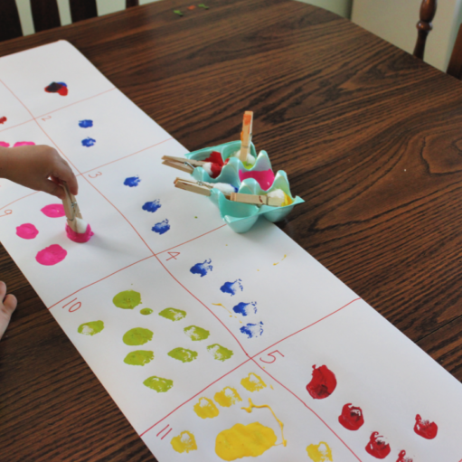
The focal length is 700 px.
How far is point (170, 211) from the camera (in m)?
0.85
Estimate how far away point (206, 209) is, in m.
0.85
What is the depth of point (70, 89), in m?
1.02
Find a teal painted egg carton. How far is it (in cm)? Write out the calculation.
Position in the image: (246, 186)
Endpoints: (193, 151), (284, 217)
Span in pixels = sqrt((284 - 193)^2 + (217 - 151)^2) = 112 px
Physical span: about 13.0 cm
Distance = focal length * physical span / span in pixels = 700 * 13.0 / 112 = 81.2 cm
